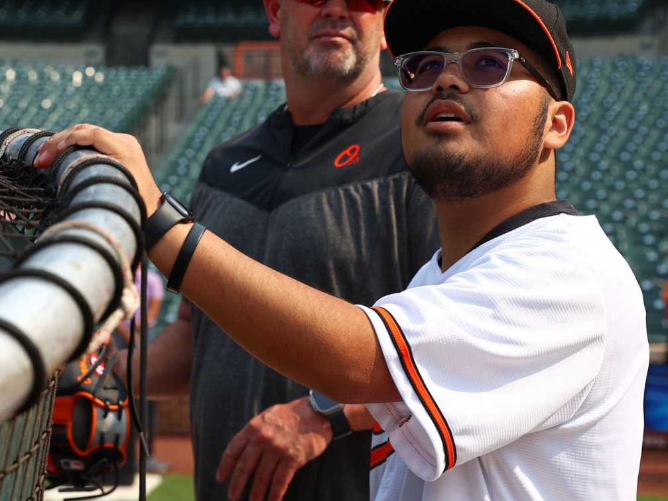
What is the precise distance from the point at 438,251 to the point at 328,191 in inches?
18.5

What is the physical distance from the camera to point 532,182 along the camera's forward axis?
1862mm

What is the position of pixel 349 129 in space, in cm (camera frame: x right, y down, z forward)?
(3, -27, 281)

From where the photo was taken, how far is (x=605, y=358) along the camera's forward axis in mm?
1743

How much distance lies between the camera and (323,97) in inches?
112

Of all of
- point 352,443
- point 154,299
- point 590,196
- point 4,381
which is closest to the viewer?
point 4,381

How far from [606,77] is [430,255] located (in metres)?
17.7

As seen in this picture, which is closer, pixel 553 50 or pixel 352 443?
pixel 553 50

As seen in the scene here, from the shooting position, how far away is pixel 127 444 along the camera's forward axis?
7.29ft

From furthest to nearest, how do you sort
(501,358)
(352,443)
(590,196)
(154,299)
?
1. (590,196)
2. (154,299)
3. (352,443)
4. (501,358)

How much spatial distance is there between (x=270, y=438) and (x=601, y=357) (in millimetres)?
794

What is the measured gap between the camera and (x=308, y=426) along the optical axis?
2347 mm

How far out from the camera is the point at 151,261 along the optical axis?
163 centimetres

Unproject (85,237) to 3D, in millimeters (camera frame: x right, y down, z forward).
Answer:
(-238, -12, 1214)

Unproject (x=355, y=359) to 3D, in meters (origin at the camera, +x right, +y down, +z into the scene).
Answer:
(0.03, 0.14, 1.64)

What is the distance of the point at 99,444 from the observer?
2124mm

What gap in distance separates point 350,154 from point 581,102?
16515mm

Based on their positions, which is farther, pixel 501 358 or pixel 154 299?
pixel 154 299

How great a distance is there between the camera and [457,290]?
5.51ft

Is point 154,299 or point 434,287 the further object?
point 154,299

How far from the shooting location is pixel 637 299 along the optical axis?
72.0 inches

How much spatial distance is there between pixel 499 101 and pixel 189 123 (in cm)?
2021

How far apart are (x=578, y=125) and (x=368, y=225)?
14.6 metres
